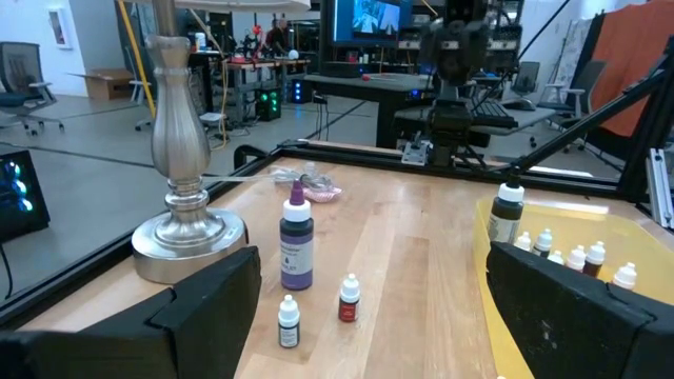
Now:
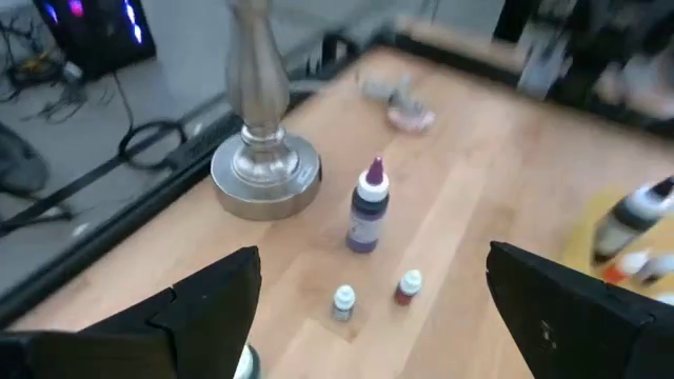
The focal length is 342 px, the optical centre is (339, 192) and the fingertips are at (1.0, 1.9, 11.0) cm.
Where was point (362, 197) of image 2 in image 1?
[288, 219]
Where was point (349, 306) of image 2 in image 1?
[294, 321]
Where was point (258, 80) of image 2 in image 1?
[182, 137]
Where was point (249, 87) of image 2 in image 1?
[174, 146]
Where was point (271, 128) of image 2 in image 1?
[194, 188]
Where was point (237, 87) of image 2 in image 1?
[162, 146]
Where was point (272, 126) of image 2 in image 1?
[195, 186]
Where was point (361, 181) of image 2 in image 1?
[285, 204]
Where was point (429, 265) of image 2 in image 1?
[364, 286]
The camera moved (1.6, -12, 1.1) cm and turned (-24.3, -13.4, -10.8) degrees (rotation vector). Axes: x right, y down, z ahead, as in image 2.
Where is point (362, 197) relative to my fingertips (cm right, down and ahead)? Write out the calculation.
Same point in image 1: (288, 219)
Lens distortion: small
Corrected for the turn = (288, 219) rotated by (24.3, 13.4, 10.8) degrees = (379, 67)
Disparity in y = 67 - 197 = -130 px
Pixels from centre = 67 - 192 = -125 px
Depth = (focal length × move down - pixels from centre × move ahead) / disparity = (342 × (-12) - (-125) × 1.1) / (-130) = (-4104 - (-137.5)) / (-130) = -3966.5 / (-130) = 30.5 cm
Right of the camera = (x - centre x) × depth / focal length = (362 - 339) × 30.5 / 342 = 2.1 cm
Down from the camera = (y - centre y) × depth / focal length = (197 - 192) × 30.5 / 342 = 0.4 cm
From the fingertips = (right, down, depth) - fingertips = (2.1, 0.4, 30.5) - (1.0, 1.9, 11.0) = (1.1, -1.5, 19.5) cm
Between the fingers? no
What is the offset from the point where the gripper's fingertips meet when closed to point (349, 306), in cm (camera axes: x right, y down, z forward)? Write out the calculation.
Same point in image 1: (294, 321)
Lens distortion: small
Corrected for the turn = (294, 321) rotated by (24.3, 13.4, 10.8) degrees = (367, 168)
Disparity in y = 168 - 306 = -138 px
Pixels from centre = 168 - 192 = -24 px
Depth = (focal length × move down - pixels from centre × move ahead) / disparity = (342 × (-12) - (-24) × 1.1) / (-138) = (-4104 - (-26.4)) / (-138) = -4077.6 / (-138) = 29.5 cm
Right of the camera = (x - centre x) × depth / focal length = (349 - 339) × 29.5 / 342 = 0.9 cm
Down from the camera = (y - centre y) × depth / focal length = (306 - 192) × 29.5 / 342 = 9.8 cm
From the fingertips = (right, down, depth) - fingertips = (0.9, 9.8, 29.5) - (1.0, 1.9, 11.0) = (-0.1, 7.9, 18.5) cm
Between the fingers? no
